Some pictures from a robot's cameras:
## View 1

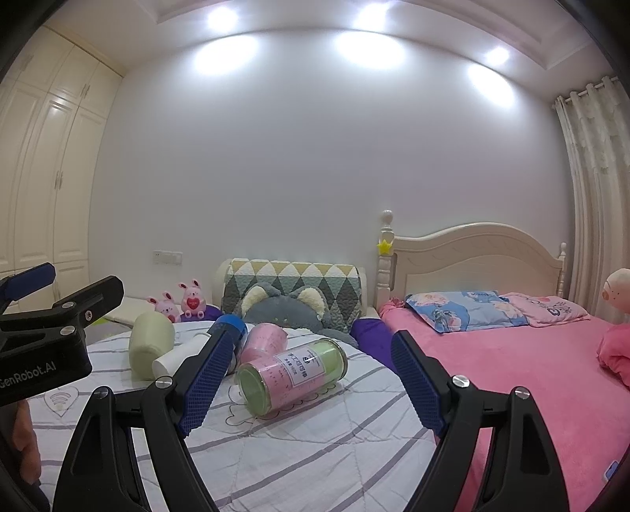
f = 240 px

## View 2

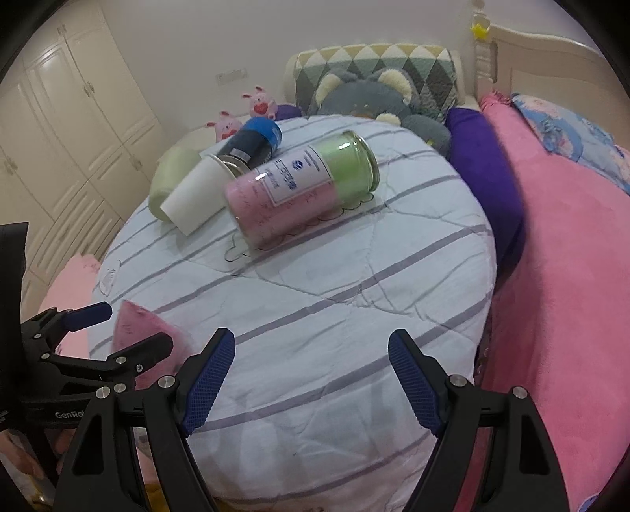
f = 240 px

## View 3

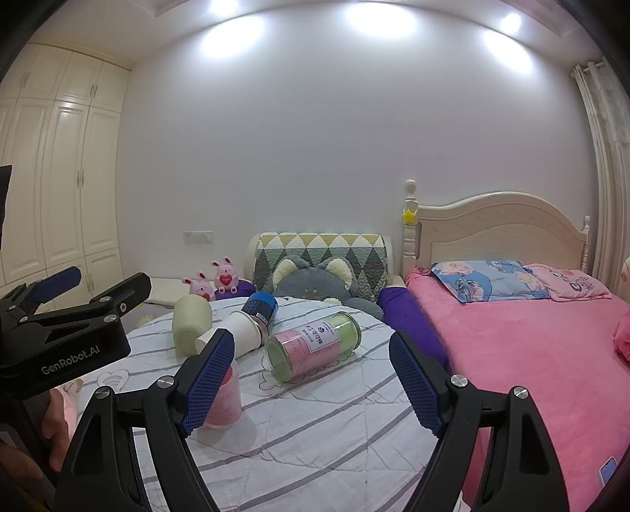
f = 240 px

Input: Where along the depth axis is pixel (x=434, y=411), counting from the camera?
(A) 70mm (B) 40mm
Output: A
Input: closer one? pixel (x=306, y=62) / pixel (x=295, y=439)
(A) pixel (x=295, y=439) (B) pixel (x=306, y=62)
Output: A
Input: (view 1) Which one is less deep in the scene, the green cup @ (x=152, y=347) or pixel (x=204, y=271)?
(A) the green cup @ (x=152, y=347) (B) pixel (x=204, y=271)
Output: A
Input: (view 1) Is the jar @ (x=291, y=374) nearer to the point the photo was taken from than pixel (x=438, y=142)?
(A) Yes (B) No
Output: A
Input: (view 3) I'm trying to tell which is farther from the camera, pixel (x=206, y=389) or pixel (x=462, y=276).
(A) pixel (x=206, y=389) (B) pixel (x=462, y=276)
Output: B
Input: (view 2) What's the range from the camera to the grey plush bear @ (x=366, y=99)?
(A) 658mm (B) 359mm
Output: A
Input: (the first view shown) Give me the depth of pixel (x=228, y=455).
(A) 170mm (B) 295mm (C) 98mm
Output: A
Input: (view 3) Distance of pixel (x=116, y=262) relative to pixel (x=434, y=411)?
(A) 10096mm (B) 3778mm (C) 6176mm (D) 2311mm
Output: D
